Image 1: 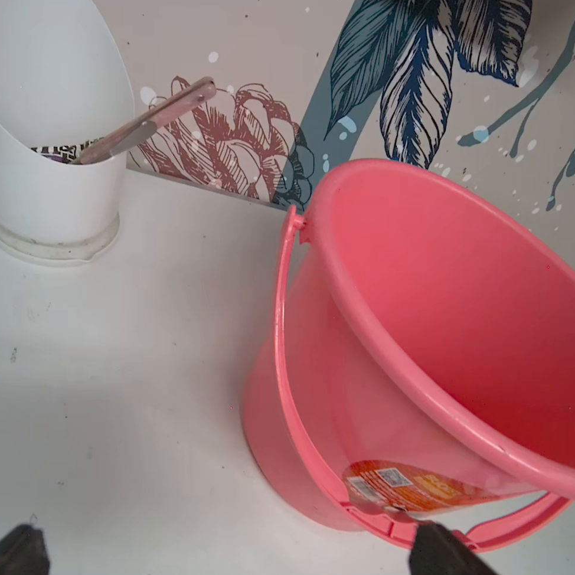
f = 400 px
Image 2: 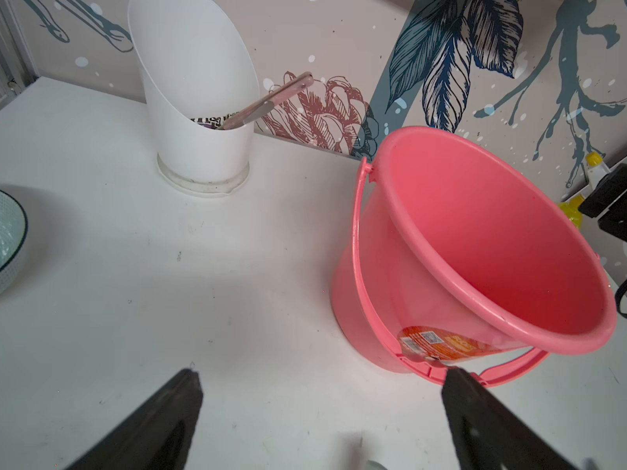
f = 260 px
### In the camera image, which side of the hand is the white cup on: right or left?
left

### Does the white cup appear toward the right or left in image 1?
left

